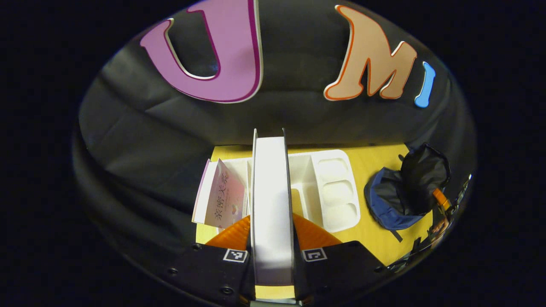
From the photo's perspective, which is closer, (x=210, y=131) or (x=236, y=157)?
(x=210, y=131)

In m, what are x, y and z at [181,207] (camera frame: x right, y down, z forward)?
(-0.454, 0.292, 0.530)

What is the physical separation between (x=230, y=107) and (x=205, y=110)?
73 mm

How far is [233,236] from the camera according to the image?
87 mm

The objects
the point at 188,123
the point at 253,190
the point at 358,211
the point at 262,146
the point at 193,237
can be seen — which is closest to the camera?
the point at 253,190

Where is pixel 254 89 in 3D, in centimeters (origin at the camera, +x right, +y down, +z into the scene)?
(-2.6, -11.3, 18.1)

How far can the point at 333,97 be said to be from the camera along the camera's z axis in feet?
0.879

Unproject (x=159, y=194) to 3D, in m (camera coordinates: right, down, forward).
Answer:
(-0.512, 0.198, 0.439)

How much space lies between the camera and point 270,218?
0.101 m

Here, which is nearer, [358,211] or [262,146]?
[262,146]

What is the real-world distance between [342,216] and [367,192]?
0.262m

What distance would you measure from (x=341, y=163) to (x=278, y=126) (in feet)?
0.714

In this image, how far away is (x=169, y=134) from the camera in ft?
1.190

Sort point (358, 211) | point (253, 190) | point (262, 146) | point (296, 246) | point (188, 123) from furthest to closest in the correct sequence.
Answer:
point (188, 123) → point (358, 211) → point (262, 146) → point (253, 190) → point (296, 246)

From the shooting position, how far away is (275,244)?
0.280 feet

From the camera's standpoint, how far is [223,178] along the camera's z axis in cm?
28.5

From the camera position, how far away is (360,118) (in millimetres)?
350

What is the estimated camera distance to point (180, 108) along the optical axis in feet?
0.928

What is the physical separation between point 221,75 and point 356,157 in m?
0.633

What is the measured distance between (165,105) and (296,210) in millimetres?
537

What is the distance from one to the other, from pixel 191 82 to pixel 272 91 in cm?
17.5

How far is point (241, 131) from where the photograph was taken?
0.413 meters

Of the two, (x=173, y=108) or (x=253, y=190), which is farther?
(x=173, y=108)
